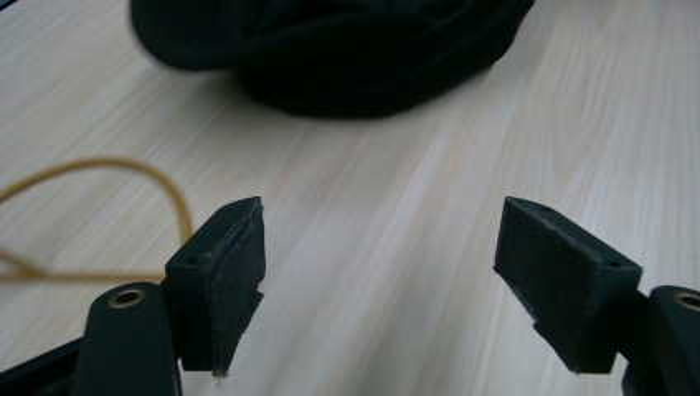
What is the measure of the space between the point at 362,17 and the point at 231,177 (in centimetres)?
12.2

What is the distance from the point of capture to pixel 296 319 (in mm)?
175

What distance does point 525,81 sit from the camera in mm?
244

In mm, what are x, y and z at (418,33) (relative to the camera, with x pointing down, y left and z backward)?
(-99, -41, -214)

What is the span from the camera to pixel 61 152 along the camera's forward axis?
9.81 inches

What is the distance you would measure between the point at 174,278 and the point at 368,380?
0.395ft

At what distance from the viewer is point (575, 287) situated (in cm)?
7.3

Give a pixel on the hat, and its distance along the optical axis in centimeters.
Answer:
[345,50], 21.8 centimeters

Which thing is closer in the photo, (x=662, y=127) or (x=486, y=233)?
(x=486, y=233)

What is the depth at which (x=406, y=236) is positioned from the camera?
193 millimetres

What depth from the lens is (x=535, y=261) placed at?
85 millimetres

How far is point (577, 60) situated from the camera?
0.250 metres

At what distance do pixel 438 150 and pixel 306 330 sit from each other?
0.423 feet

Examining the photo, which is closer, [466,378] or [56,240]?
[466,378]

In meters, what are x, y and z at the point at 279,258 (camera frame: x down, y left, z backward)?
(0.032, 0.038, -0.193)

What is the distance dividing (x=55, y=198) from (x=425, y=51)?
25.1 centimetres

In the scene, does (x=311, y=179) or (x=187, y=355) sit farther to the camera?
(x=311, y=179)

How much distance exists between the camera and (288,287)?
18.4 centimetres
